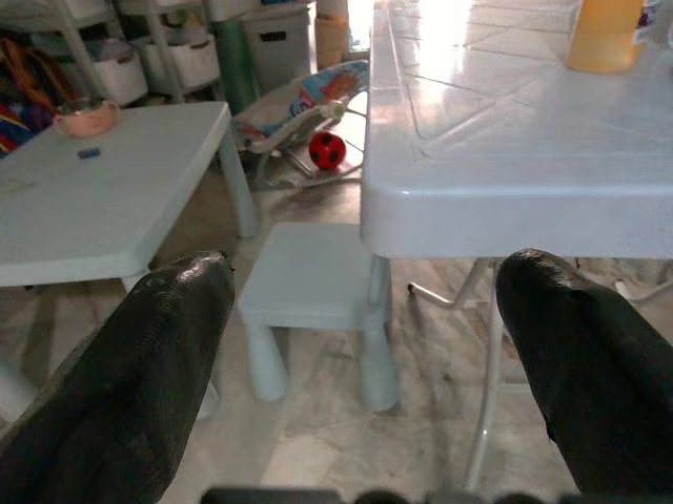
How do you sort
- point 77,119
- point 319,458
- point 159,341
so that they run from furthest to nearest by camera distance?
point 77,119
point 319,458
point 159,341

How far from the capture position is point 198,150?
973mm

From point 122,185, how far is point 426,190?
82.5 cm

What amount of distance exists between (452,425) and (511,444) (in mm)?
117

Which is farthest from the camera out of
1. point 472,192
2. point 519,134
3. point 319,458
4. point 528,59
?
point 319,458

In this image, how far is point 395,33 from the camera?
1.723 feet

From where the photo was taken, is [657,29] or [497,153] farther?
[657,29]

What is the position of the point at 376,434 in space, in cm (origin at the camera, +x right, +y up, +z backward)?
(8.0, -38.5, -88.6)

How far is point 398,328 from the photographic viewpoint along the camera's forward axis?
1.09 meters

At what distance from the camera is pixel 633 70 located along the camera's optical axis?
0.34m

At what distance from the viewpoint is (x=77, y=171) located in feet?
3.07

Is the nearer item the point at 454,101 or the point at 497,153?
the point at 497,153

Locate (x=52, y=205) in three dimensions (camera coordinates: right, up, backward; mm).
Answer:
(-566, 90, -833)

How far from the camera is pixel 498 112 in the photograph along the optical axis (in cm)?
28.7

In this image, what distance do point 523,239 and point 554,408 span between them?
5.93 inches

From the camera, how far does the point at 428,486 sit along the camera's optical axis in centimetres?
80.2

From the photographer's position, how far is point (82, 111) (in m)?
1.08

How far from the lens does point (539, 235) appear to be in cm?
21.3

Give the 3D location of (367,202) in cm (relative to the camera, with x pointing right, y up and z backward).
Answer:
(1.5, 2.6, -22.3)

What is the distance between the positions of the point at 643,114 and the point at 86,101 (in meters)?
1.25

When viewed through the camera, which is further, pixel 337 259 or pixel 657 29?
pixel 337 259

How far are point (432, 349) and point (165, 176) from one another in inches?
28.57

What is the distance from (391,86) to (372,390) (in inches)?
27.20
